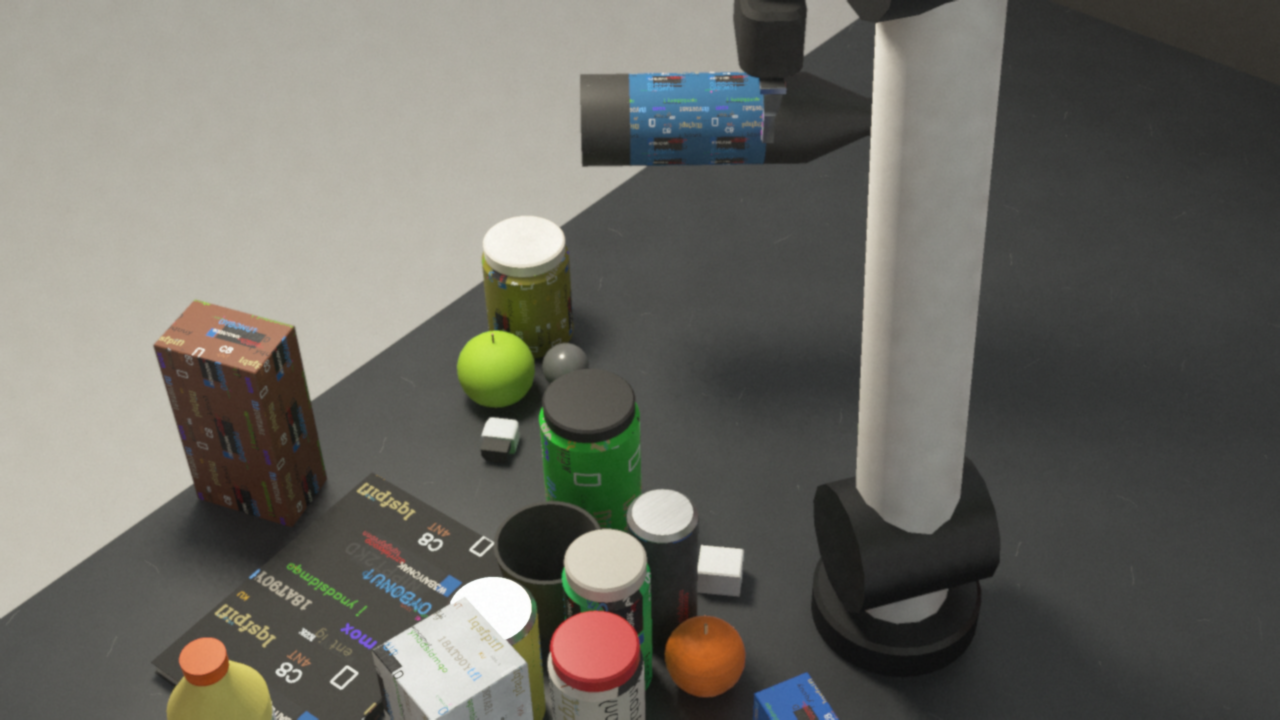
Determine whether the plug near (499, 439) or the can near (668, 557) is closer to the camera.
The can.
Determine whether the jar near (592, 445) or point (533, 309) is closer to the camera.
The jar near (592, 445).
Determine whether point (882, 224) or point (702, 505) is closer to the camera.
Point (882, 224).
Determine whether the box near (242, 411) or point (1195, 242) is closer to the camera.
The box near (242, 411).
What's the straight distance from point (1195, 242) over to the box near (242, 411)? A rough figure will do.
About 1.0 m.
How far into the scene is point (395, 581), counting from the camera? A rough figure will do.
About 1.3 m.
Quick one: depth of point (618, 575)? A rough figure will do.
About 1.2 m.
